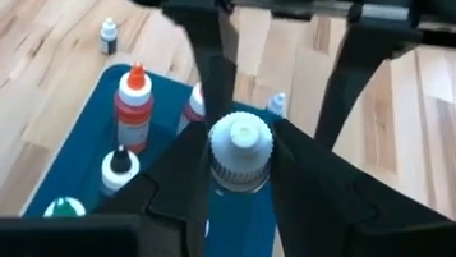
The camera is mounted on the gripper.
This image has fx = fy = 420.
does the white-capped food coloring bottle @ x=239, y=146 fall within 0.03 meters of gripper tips yep
